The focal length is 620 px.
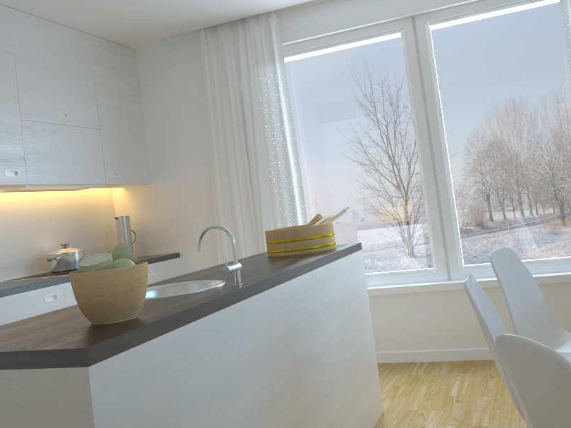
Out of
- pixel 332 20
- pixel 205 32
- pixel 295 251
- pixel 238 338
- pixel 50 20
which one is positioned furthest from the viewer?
pixel 205 32

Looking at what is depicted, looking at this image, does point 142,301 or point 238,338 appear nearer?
point 142,301

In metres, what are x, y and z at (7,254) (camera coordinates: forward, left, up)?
(4.22, 1.88, -0.27)

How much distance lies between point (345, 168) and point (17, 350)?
11.6 feet

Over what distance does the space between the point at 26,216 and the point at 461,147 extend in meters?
3.12

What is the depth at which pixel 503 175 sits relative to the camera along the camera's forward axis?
14.2ft

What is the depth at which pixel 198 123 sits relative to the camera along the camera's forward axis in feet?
16.6

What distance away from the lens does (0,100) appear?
378cm

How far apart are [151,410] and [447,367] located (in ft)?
10.4

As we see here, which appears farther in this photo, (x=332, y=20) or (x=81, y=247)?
(x=81, y=247)

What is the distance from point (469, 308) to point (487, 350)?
0.30m

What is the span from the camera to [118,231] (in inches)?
201

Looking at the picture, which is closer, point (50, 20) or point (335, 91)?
point (50, 20)

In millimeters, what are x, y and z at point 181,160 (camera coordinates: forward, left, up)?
(5121, 858, 443)

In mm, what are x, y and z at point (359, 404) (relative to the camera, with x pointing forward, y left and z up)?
(3141, -362, -935)

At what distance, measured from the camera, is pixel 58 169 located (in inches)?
165

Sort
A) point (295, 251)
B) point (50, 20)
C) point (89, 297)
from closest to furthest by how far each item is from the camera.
1. point (89, 297)
2. point (295, 251)
3. point (50, 20)

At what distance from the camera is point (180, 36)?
5.06 metres

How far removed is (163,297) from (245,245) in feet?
9.13

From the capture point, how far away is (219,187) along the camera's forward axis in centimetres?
494

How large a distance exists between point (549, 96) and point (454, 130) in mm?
657

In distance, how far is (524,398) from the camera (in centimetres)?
122

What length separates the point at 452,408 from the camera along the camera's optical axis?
348cm
